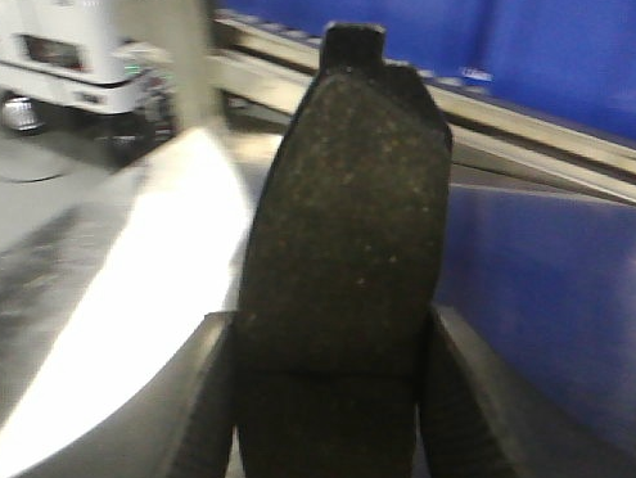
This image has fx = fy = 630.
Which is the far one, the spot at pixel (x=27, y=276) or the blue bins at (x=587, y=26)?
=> Probably the blue bins at (x=587, y=26).
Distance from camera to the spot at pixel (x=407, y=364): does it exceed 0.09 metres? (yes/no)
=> yes
